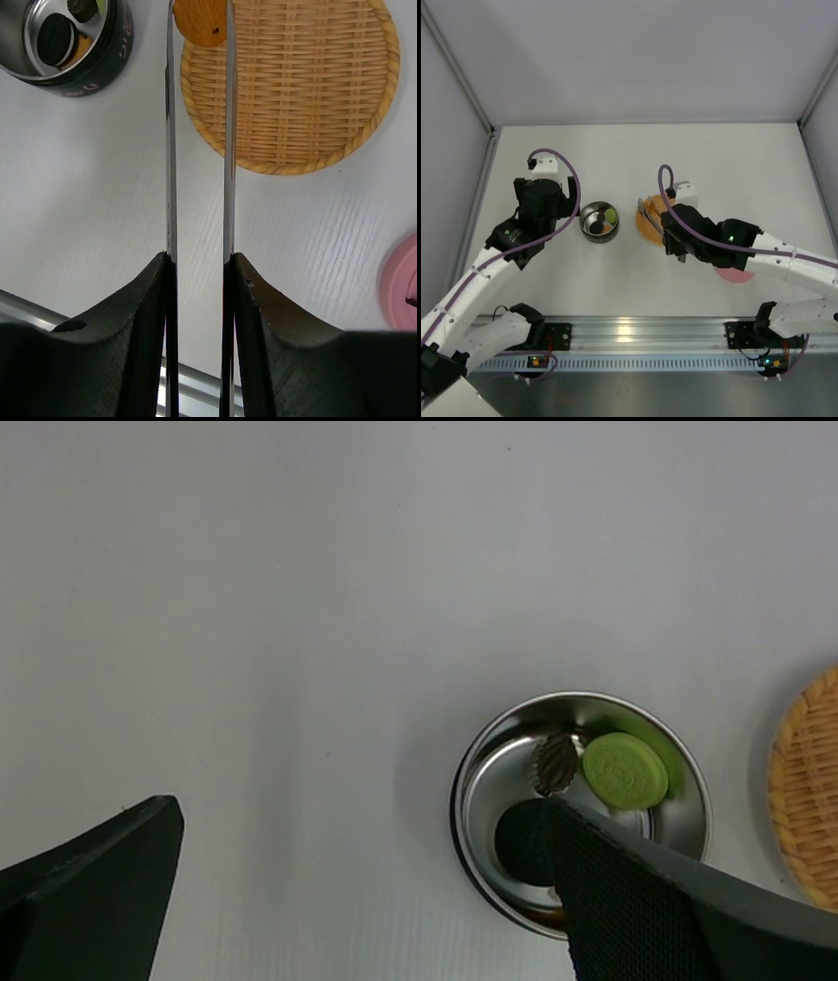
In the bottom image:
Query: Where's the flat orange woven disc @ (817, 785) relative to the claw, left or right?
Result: right
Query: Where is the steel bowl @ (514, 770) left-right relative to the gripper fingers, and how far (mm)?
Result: 88 mm right
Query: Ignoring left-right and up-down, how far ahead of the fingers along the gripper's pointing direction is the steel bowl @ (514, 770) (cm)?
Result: 12.9 cm
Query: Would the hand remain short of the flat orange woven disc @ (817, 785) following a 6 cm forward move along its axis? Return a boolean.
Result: true
